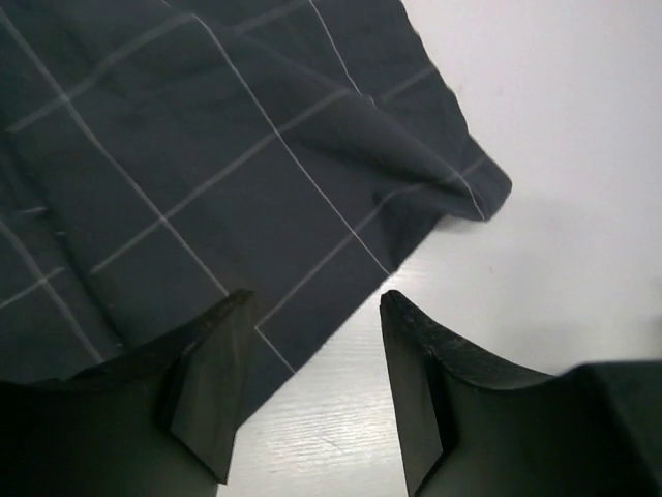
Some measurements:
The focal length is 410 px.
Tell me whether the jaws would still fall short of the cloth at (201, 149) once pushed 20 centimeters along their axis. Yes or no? No
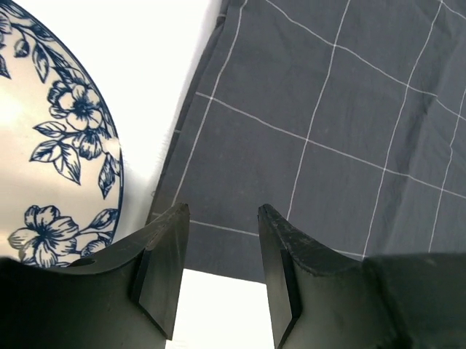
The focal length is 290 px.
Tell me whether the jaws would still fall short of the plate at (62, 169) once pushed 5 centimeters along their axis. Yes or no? No
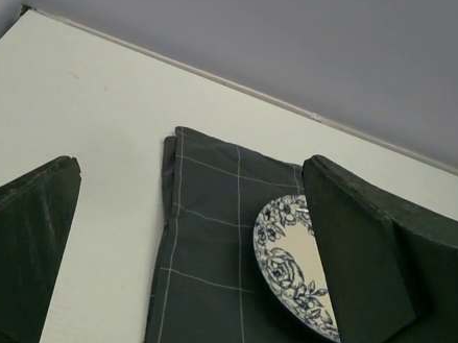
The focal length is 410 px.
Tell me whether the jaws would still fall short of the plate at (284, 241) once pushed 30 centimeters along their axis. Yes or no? No
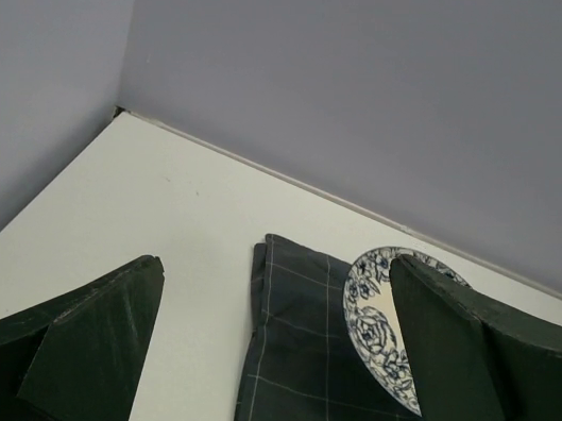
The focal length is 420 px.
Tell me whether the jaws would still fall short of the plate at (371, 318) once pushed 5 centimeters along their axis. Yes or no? Yes
